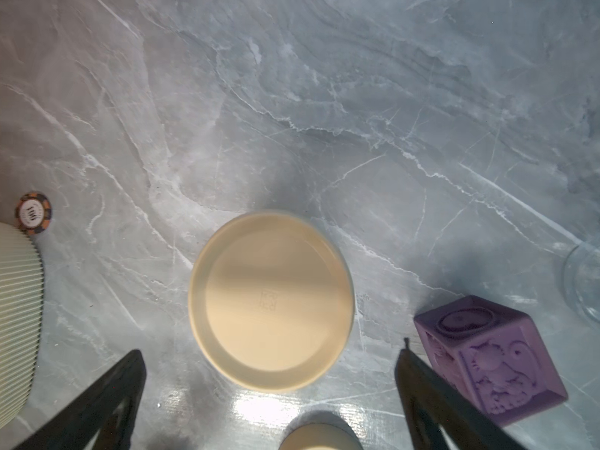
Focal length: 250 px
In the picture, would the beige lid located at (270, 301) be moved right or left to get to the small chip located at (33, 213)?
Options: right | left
left
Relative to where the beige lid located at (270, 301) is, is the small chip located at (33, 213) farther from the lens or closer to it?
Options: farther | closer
farther
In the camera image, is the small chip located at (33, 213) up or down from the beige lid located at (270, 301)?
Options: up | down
up
